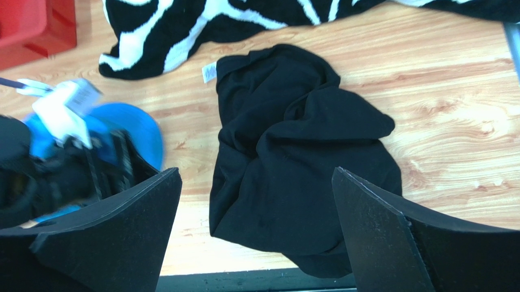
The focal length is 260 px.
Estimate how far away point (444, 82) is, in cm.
37.6
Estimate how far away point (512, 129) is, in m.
0.352
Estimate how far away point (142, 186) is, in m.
0.113
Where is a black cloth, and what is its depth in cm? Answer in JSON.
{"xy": [304, 128], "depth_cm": 29.6}
